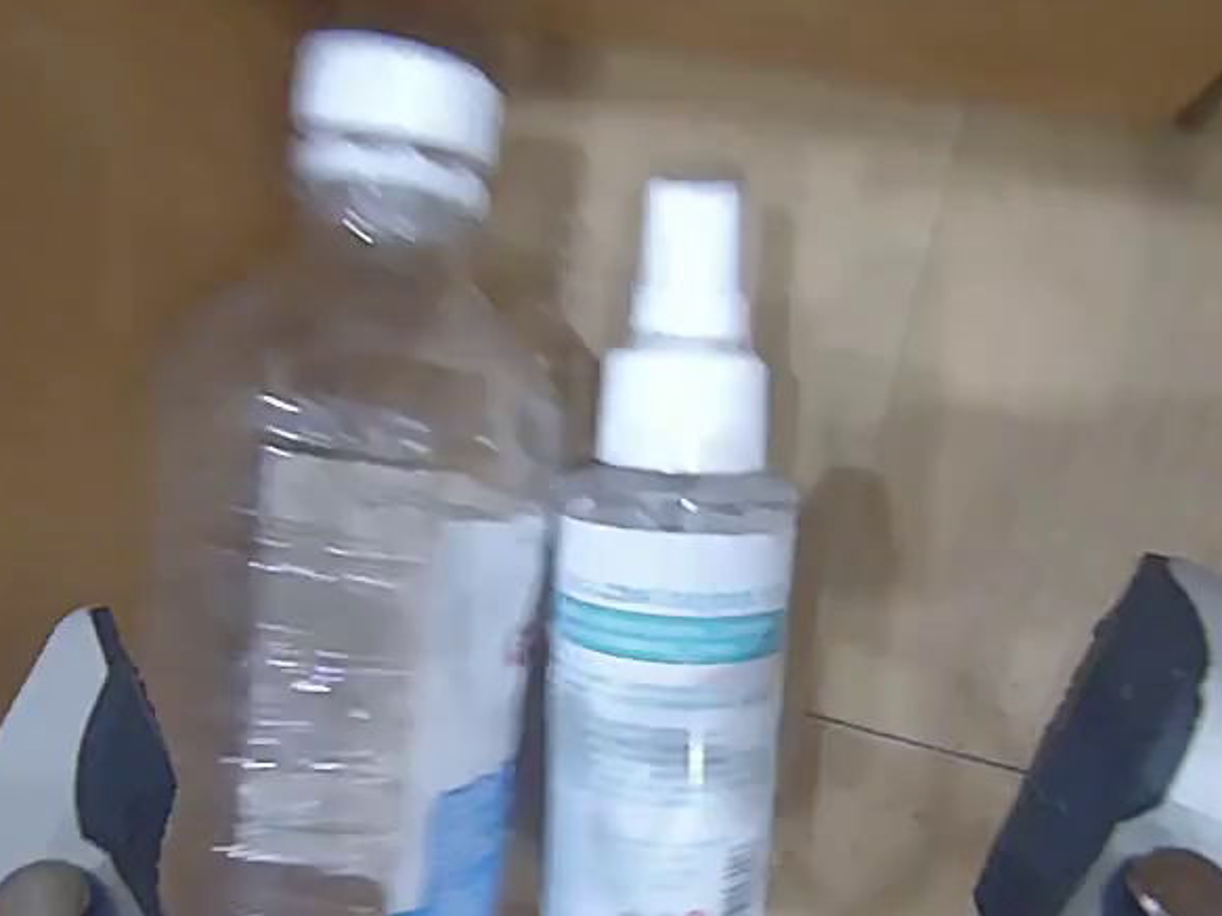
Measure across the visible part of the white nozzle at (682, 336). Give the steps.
Real size ≈ 4.3 cm
Opposite edges: (682, 181), (682, 474)
Size in pixels = 474 - 181 = 293 px
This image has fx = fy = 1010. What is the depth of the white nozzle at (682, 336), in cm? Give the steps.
Distance from the camera = focal length × real size / size in pixels = 1010 × 4.3 / 293 = 14.8 cm
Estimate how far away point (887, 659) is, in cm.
18.3
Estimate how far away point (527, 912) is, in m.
0.21
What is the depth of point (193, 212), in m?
0.15
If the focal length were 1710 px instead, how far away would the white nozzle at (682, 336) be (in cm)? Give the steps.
Distance from the camera = focal length × real size / size in pixels = 1710 × 4.3 / 293 = 25.1 cm
